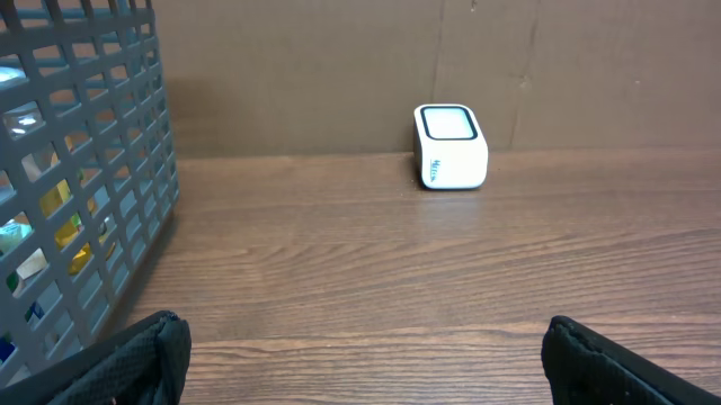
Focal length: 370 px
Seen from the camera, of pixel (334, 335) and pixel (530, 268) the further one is pixel (530, 268).
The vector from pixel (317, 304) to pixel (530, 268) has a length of 22 cm.
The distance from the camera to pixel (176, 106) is 57 cm.
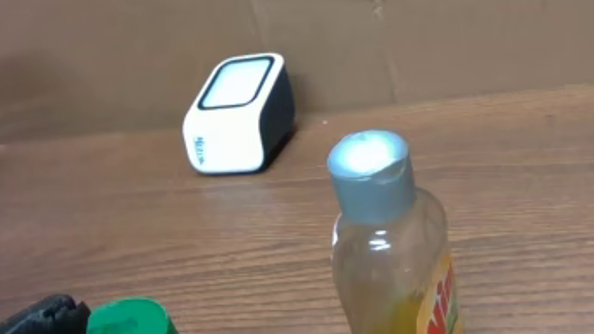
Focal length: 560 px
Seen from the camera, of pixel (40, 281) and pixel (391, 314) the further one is pixel (40, 281).
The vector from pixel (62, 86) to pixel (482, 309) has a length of 68 cm.
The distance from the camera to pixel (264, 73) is 61 cm.
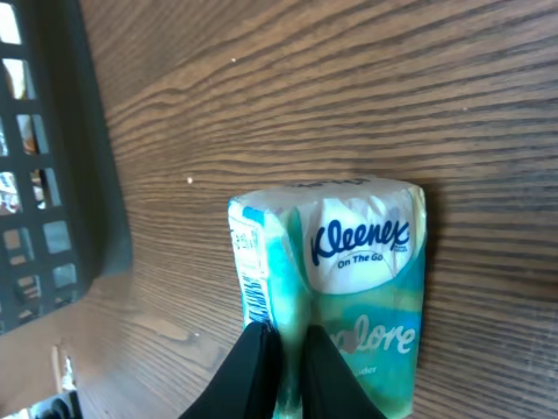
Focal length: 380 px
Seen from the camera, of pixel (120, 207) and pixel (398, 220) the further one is pixel (120, 207).
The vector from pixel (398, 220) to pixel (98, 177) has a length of 25 cm.
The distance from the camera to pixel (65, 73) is 27 cm.
